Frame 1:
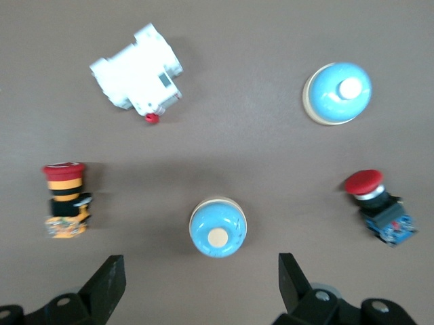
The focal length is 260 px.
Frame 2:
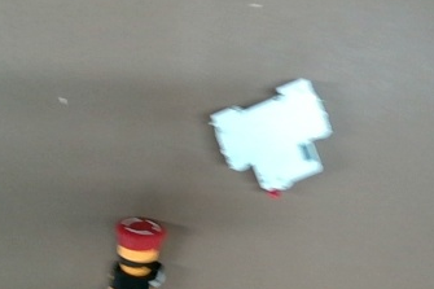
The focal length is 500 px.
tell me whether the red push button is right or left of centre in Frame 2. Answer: Left
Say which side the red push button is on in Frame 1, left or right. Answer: Right
